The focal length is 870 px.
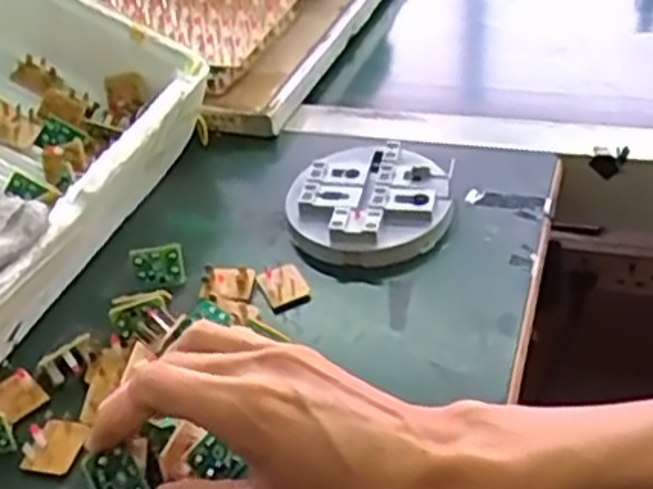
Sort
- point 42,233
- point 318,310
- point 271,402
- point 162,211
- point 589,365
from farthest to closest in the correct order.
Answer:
point 589,365 → point 162,211 → point 318,310 → point 42,233 → point 271,402

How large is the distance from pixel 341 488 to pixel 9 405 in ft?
0.69

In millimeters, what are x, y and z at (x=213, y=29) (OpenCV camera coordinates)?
(-85, -162, 658)

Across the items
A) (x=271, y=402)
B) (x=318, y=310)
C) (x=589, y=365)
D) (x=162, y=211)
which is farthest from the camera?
(x=589, y=365)

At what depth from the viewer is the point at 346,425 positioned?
0.34 m

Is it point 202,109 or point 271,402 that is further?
point 202,109

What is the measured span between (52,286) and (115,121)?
0.15 m

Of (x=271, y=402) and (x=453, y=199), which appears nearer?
(x=271, y=402)

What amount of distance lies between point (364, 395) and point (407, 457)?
33 millimetres

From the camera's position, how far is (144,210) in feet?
1.90

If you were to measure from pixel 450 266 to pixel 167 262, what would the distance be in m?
0.17

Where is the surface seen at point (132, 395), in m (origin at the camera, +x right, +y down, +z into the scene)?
(-0.076, 0.059, 0.341)

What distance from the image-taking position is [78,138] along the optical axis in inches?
22.46

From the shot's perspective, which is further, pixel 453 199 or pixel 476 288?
pixel 453 199

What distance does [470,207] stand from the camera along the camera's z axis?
1.802ft

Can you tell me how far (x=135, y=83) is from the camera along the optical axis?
0.60m

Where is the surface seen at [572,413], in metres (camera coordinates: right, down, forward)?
(0.105, 0.072, 0.367)

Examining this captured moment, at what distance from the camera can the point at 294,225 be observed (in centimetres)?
53.4

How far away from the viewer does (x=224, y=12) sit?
678 mm

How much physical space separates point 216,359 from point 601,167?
0.34 metres

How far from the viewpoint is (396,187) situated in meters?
0.54

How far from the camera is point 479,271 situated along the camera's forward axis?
50.5 centimetres

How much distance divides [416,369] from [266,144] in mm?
216
